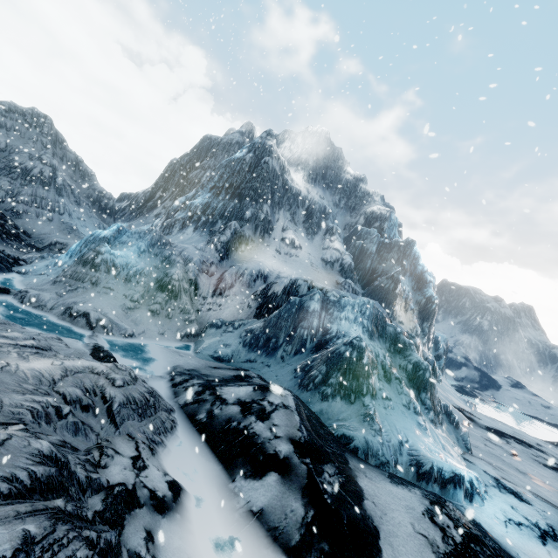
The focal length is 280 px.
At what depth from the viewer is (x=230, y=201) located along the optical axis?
85.4 feet

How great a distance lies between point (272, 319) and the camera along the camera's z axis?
13.9 meters

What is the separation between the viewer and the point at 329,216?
3427 cm

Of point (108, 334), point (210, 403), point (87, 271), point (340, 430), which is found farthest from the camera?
point (87, 271)

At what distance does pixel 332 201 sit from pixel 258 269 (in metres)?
23.3

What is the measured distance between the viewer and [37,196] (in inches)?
903

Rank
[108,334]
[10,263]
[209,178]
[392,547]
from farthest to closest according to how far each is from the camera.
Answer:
[209,178], [10,263], [108,334], [392,547]

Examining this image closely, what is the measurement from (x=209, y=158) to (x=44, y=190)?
1983 centimetres

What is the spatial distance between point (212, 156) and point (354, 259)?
23.7m

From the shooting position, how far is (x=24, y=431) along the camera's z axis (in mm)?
3733

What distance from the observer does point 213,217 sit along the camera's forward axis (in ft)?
82.2

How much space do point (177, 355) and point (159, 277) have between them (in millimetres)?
5114

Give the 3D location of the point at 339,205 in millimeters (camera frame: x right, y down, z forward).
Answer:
(8330, -10133, 38490)

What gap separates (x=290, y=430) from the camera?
22.6 feet

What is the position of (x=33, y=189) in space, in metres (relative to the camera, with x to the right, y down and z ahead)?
(-19.95, -7.33, 22.79)

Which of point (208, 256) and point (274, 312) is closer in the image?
point (274, 312)

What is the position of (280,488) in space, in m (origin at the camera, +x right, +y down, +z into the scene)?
(0.04, 4.12, 5.50)

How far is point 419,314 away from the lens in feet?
97.0

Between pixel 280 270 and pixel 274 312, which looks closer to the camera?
pixel 274 312

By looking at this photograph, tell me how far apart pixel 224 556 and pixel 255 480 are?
1.34 meters

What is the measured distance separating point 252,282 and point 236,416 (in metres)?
11.4

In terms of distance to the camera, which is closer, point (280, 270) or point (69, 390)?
point (69, 390)

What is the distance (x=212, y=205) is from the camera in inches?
1009
